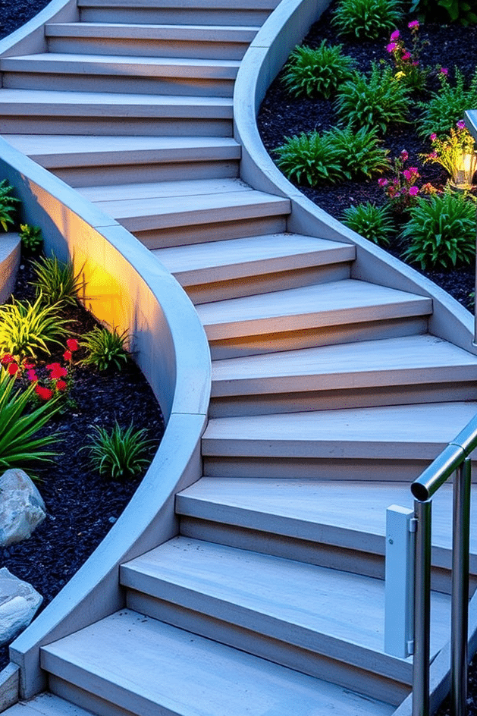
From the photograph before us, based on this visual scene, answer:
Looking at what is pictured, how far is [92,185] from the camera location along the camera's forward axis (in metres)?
7.16

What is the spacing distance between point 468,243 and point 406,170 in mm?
893

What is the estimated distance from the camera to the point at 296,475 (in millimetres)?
5142

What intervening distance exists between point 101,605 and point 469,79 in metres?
4.83

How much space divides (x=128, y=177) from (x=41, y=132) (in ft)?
2.83

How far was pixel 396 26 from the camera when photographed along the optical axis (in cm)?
858

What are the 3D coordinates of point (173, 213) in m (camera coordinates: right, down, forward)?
(-0.38, -0.84, 6.52)

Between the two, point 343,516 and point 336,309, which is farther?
point 336,309

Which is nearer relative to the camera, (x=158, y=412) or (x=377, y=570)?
(x=377, y=570)

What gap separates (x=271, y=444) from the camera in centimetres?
512

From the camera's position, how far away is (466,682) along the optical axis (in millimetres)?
3683

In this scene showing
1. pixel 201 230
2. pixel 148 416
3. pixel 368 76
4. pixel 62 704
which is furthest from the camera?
pixel 368 76

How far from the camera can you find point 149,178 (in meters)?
7.30

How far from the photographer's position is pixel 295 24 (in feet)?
27.7

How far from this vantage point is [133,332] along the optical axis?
5.84m

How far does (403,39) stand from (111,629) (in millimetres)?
5488

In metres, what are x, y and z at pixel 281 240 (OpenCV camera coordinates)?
(0.26, -0.70, 6.70)

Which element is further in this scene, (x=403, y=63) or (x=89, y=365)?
(x=403, y=63)

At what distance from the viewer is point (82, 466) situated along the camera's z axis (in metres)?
5.26

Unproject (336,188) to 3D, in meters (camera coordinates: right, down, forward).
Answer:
(0.63, -1.09, 7.17)

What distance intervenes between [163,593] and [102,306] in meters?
2.00

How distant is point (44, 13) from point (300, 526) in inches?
214

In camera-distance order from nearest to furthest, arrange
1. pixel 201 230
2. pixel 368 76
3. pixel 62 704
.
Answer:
pixel 62 704 < pixel 201 230 < pixel 368 76
